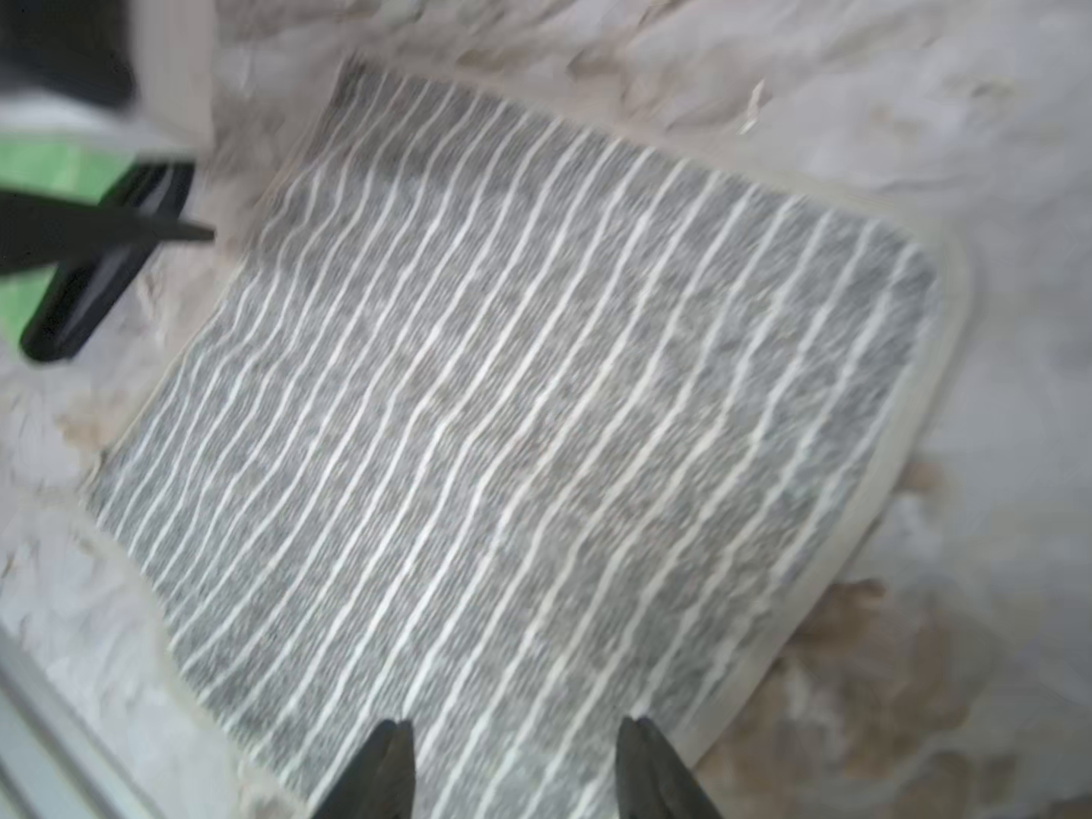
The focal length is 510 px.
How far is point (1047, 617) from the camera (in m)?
0.119
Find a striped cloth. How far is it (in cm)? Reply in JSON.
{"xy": [475, 489], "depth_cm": 17.6}
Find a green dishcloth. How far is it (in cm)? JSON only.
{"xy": [59, 169], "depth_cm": 27.1}
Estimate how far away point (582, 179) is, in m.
0.183
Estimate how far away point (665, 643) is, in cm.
14.7
